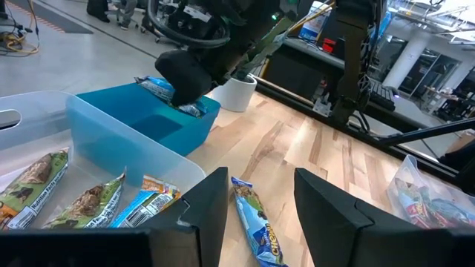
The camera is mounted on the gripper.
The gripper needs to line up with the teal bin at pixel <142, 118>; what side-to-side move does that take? 179 mm to the left to line up with the teal bin at pixel <142, 118>.
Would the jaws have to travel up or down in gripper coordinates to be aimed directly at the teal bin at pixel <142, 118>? For pointing at the teal bin at pixel <142, 118>, the required vertical shift in the gripper's frame is down.
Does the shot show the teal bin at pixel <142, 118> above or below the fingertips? The teal bin at pixel <142, 118> appears above the fingertips in the shot.
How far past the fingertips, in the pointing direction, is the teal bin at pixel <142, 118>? The teal bin at pixel <142, 118> is 304 mm ahead.
